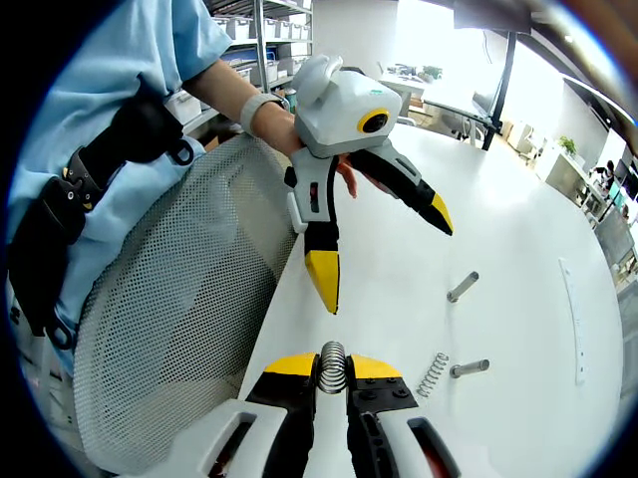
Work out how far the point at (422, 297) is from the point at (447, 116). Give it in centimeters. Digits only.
284.1
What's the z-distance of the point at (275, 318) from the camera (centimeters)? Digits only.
23.2
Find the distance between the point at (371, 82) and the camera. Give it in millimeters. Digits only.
116
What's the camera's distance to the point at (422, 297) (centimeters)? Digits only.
24.4
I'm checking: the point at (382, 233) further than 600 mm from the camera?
no
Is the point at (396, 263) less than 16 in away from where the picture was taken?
yes
